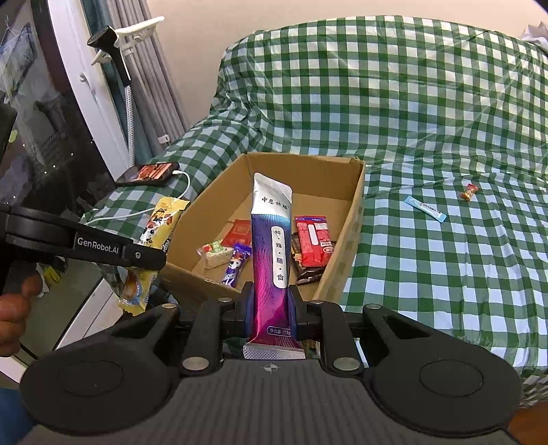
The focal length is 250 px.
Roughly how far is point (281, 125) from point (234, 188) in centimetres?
34.2

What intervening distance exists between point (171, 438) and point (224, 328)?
0.186 ft

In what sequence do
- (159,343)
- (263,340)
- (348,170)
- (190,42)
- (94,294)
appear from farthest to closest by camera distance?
1. (94,294)
2. (190,42)
3. (348,170)
4. (263,340)
5. (159,343)

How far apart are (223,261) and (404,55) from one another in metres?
0.730

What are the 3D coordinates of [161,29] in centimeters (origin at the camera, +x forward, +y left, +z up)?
(82.9, 50.3, 91.6)

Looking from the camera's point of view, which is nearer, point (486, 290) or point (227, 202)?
point (486, 290)

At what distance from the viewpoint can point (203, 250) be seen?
47.0 cm

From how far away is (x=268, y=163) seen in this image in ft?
1.883

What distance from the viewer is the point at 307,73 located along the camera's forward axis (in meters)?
0.675

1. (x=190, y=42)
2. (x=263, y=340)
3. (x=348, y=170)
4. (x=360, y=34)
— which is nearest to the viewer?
(x=263, y=340)

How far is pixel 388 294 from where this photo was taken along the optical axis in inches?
14.94

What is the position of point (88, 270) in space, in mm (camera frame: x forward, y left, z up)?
(1093, 963, -219)

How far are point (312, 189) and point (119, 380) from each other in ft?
1.818

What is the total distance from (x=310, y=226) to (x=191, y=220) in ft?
0.728

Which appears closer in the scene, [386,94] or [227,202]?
[227,202]

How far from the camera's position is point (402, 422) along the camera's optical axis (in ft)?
0.112

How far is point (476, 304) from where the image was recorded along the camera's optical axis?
0.309 m

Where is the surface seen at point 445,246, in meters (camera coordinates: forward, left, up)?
(0.419, -0.342, -0.034)

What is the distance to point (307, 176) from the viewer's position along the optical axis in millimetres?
552

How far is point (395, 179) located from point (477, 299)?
37.8cm

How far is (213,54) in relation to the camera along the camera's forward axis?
871 mm

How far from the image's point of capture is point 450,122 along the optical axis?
563mm

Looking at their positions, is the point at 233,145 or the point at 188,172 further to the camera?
the point at 233,145
